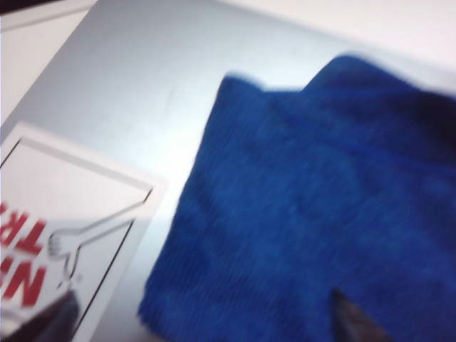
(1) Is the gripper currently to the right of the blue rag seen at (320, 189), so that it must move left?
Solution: no
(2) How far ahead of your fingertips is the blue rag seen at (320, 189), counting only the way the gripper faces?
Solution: 2.4 inches
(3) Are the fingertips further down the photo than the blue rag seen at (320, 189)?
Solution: yes
